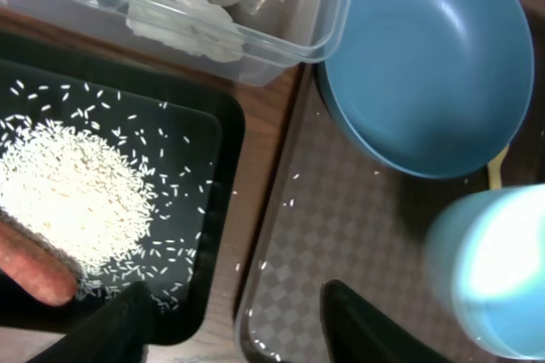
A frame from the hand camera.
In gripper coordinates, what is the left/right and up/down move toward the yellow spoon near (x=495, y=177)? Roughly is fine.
268 mm right and 70 mm down
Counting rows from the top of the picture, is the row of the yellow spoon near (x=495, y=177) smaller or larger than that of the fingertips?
smaller
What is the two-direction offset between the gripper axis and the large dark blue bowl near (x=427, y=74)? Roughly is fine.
190 mm right and 27 mm up
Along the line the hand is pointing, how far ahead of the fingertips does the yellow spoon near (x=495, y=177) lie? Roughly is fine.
approx. 231 mm
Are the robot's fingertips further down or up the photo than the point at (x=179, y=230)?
down
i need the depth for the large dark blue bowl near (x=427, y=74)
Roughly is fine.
approx. 320 mm
